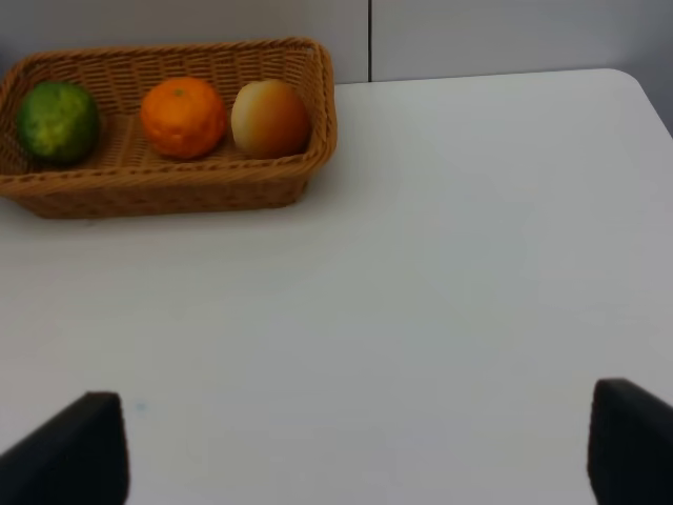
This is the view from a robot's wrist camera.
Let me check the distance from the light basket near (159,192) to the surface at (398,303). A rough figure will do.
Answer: 21 centimetres.
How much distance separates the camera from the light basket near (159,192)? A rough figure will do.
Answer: 51 centimetres.
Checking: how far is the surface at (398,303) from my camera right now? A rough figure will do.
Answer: 47 centimetres.
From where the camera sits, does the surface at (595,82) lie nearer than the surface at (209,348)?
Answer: No.
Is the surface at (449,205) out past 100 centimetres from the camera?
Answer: No.
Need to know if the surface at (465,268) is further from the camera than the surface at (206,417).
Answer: Yes.
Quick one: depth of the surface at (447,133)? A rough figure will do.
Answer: 61 centimetres.
